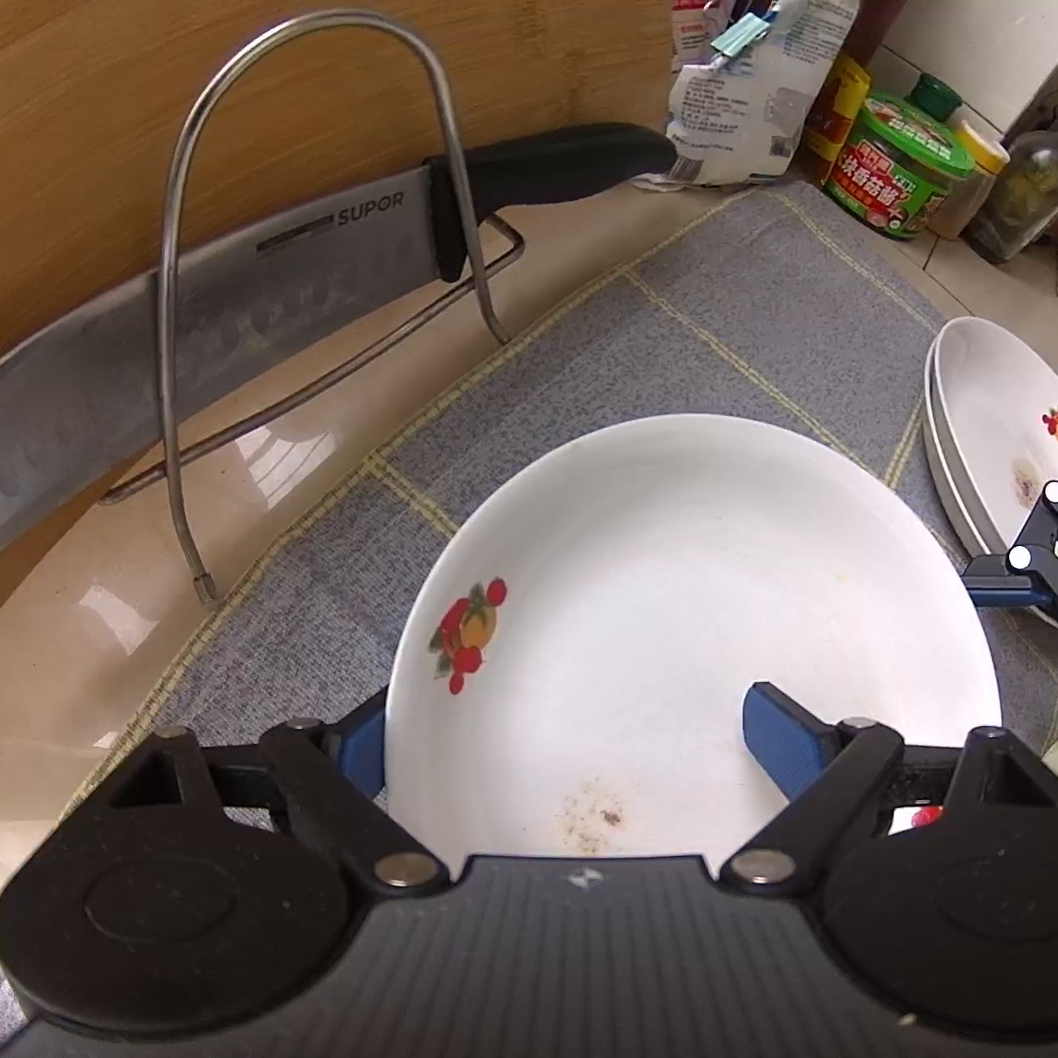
Along its longest axis, how long is the fruit motif at (467, 626)?
=> 0.025 m
Looking at this photo, what's the depth of the black handle at (575, 163)?
=> 0.176 m
In this picture, how far from the camera is the round white glazed plate at (584, 644)?
=> 0.154 m
